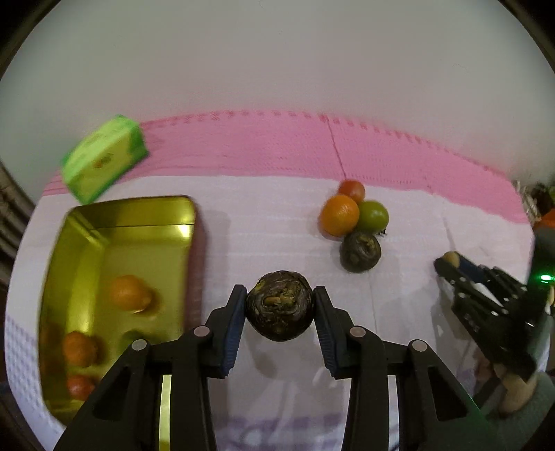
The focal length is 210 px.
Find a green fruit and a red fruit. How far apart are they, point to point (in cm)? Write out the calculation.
Green fruit: pixel (373, 217), depth ≈ 19.0 cm
Red fruit: pixel (351, 190), depth ≈ 20.9 cm
Difference in the image plane ≈ 3.3 cm
Depth difference = 20.9 - 19.0 = 1.9 cm
Distance = √(difference in the image plane² + depth difference²) = √(3.3² + 1.9²) = 3.8 cm
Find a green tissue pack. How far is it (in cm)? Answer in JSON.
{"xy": [104, 158], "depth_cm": 19.9}
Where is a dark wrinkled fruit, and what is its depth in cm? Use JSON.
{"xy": [279, 305], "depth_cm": 10.1}
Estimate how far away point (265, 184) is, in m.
0.239
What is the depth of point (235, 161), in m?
0.256
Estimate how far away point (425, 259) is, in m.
0.201
